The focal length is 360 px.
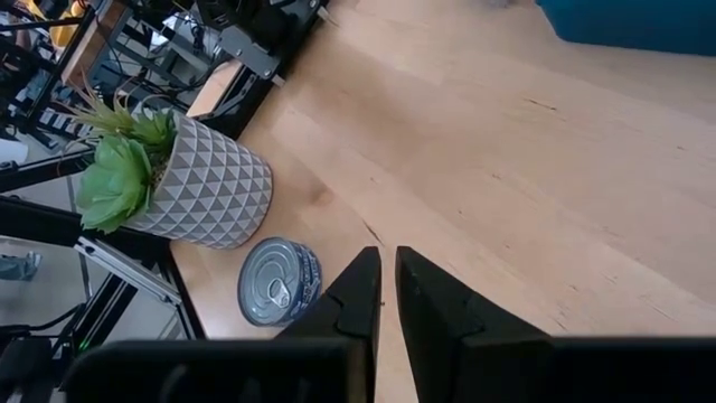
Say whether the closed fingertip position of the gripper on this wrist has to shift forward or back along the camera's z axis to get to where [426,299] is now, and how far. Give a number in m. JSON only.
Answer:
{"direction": "back", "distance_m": 0.034}

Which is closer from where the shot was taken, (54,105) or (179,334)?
(179,334)

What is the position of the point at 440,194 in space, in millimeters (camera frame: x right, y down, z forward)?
(70, -4, 306)

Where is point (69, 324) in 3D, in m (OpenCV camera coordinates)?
(-0.470, 0.205, 0.590)

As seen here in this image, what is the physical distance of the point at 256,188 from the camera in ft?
1.345

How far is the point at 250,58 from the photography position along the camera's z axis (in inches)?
20.03

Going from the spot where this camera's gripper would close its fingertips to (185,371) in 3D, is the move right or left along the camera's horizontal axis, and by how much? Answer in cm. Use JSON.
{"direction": "left", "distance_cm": 2.7}

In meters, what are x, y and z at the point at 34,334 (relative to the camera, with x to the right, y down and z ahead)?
(-0.492, 0.206, 0.551)

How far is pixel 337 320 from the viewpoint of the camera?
64mm

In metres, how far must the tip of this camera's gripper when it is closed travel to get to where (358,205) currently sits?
0.246

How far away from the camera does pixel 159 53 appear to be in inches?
108.96

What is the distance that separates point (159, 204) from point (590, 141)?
1.186 ft

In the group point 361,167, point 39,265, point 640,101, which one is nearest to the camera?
point 640,101

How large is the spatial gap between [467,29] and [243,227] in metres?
0.311

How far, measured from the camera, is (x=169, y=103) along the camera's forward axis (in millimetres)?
1632

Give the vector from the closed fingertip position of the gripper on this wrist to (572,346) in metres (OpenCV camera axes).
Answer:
(0.010, -0.004, -0.074)

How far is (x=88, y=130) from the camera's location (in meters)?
0.360

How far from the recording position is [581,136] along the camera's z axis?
0.255 metres

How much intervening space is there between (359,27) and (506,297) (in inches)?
13.82

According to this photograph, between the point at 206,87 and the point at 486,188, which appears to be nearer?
the point at 486,188

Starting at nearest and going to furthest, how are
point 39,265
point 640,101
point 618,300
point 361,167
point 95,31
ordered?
point 618,300 → point 640,101 → point 361,167 → point 95,31 → point 39,265

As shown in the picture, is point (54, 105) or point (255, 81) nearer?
point (255, 81)

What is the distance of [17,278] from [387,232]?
4.878 metres

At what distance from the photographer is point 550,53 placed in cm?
28.8

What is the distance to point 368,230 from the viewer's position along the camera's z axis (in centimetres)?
33.8

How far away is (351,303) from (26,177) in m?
0.501

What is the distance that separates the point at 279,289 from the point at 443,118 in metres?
0.218
